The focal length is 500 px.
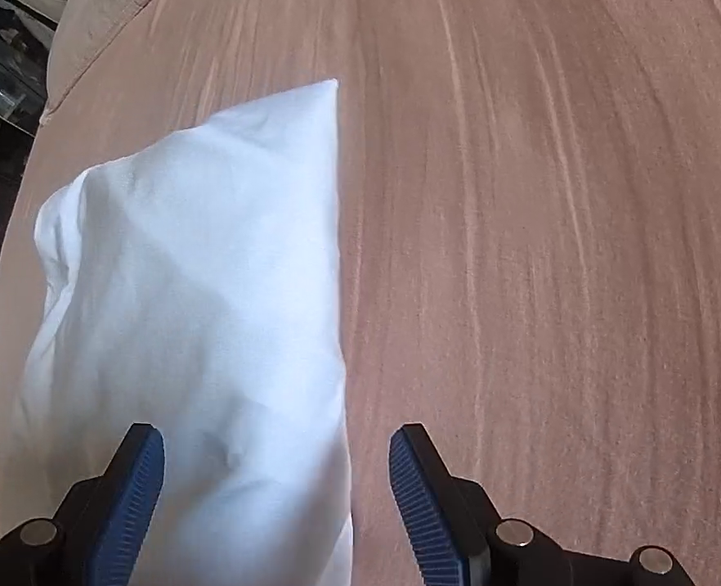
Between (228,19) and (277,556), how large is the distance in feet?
1.233

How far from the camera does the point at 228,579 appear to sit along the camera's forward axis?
0.427ft

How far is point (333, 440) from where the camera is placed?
159mm

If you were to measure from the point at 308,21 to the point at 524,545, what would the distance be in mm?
293

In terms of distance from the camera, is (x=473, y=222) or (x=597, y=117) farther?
(x=473, y=222)

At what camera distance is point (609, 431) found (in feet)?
0.417

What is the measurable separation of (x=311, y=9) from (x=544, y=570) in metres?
0.307

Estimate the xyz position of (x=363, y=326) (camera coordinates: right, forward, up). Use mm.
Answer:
(1, 196, -13)

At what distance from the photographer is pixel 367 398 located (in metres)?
0.186

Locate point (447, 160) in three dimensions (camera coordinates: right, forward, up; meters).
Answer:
(0.034, 0.188, 0.051)

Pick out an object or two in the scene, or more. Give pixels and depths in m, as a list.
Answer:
- white garment [200,307]: 0.157 m

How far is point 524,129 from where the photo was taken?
167 mm

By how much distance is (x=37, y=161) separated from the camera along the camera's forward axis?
2.419 feet

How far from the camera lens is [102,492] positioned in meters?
0.080

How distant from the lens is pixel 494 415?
0.153 meters

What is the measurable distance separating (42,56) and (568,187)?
6.180ft

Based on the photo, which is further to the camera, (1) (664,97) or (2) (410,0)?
(2) (410,0)

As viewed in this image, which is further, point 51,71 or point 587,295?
point 51,71
